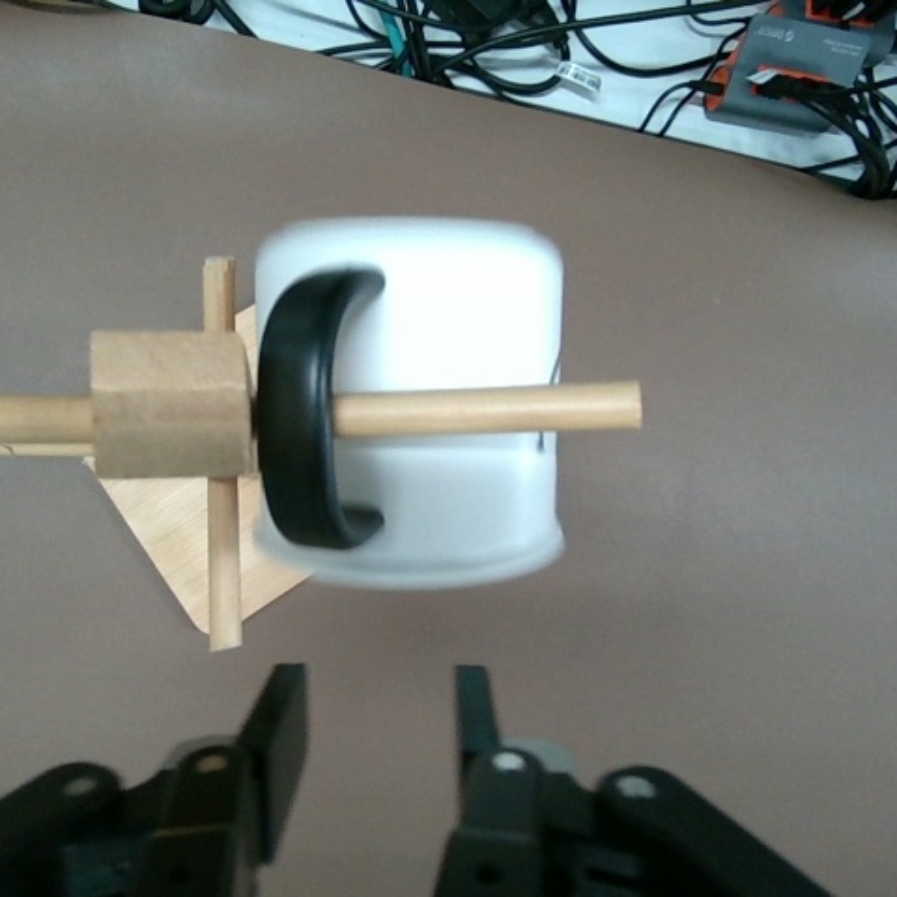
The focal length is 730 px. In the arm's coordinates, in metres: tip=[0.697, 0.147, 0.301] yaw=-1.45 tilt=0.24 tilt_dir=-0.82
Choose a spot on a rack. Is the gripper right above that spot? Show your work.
Rack: at (170, 406)
Spot straight below the gripper: (315, 581)
Offset right in the picture ≈ -0.040 m
Offset up in the picture ≈ 0.069 m
Picture right, in the arm's axes = (cos(yaw), sin(yaw)) = (cos(-1.45), sin(-1.45)) = (0.121, -0.993)
Picture up, in the arm's axes = (-sin(yaw), cos(yaw)) = (0.993, 0.121)
Move = offset right · picture right + offset up · picture up = -0.040 · (0.121, -0.993) + 0.069 · (0.993, 0.121) = (0.064, 0.048) m
Goal = tip + move = (0.697, 0.147) + (0.064, 0.048) = (0.761, 0.195) m
Length of the move = √(0.064² + 0.048²) = 0.080 m
Lined up (within 0.02 m)? 0.080 ≥ 0.02, so no
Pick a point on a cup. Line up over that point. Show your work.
Cup: at (445, 318)
Spot straight below the gripper: (315, 581)
Offset right in the picture ≈ 0.020 m
Offset up in the picture ≈ 0.097 m
Picture right, in the arm's axes = (cos(yaw), sin(yaw)) = (cos(-1.45), sin(-1.45)) = (0.121, -0.993)
Picture up, in the arm's axes = (-sin(yaw), cos(yaw)) = (0.993, 0.121)
Move = offset right · picture right + offset up · picture up = 0.020 · (0.121, -0.993) + 0.097 · (0.993, 0.121) = (0.099, -0.008) m
Goal = tip + move = (0.697, 0.147) + (0.099, -0.008) = (0.796, 0.139) m
Length of the move = √(0.099² + (-0.008)²) = 0.099 m
Lined up to begin with (within 0.02 m)? 0.099 ≥ 0.02, so no
